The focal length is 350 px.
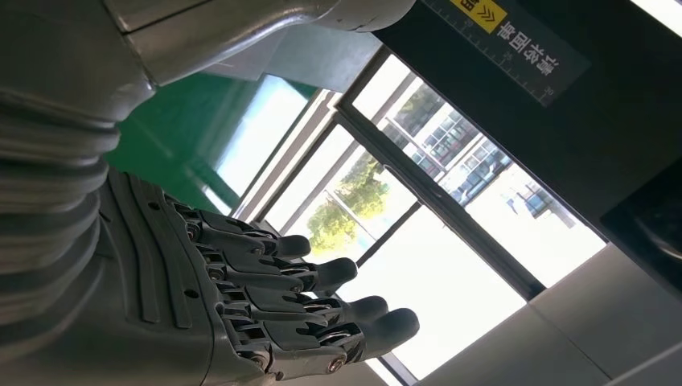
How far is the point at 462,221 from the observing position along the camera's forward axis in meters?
2.109

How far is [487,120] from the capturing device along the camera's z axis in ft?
1.100

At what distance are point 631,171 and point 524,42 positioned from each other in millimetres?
148

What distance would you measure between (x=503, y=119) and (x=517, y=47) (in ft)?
0.213

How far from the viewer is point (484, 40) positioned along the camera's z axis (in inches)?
12.69

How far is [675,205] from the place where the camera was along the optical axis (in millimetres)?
295

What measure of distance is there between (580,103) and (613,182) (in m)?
0.077

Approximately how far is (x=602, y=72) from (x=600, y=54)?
15 mm

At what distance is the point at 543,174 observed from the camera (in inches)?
12.77

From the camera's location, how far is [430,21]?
0.338m

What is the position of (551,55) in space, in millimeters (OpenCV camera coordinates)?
(186, -126, 303)

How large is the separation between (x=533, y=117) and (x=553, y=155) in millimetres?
40

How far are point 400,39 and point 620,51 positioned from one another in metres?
0.188

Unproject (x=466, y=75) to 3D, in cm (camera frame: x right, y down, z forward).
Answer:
(12.3, -11.9, 33.4)

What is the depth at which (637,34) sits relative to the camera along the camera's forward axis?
27.7 cm

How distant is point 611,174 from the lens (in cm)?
30.6

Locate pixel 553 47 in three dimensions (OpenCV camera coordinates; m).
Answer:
(0.187, -0.132, 0.301)

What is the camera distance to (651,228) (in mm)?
304
